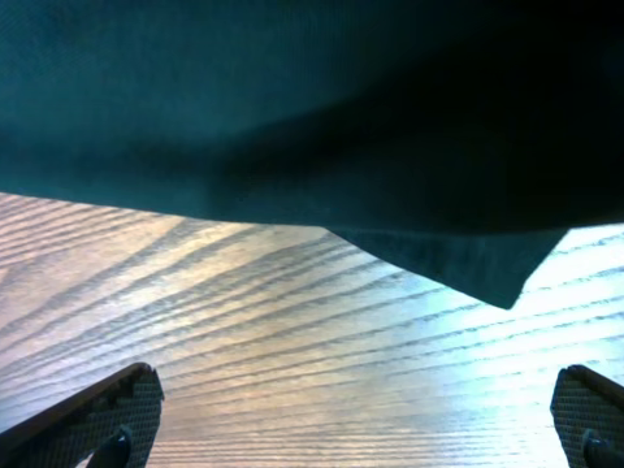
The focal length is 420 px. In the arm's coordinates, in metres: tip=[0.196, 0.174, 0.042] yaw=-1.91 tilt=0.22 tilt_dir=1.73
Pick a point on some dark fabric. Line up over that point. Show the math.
Dark fabric: at (130, 124)
Going straight down, the gripper lands at: (386, 263)
Error right in the image ≈ -0.083 m
Error up in the image ≈ 0.041 m
Image right, in the arm's axes = (cos(yaw), sin(yaw)) = (cos(-1.91), sin(-1.91)) = (-0.333, -0.943)
Image up, in the arm's axes = (-sin(yaw), cos(yaw)) = (0.943, -0.333)
Move = error right × image right + error up × image up = -0.083 × (-0.333, -0.943) + 0.041 × (0.943, -0.333) = (0.066, 0.065) m
Target = tip + move = (0.196, 0.174) + (0.066, 0.065) = (0.262, 0.239) m
Length of the move = √(0.066² + 0.065²) = 0.093 m
Lined up before the move (within 0.02 m)? 0.093 ≥ 0.02, so no
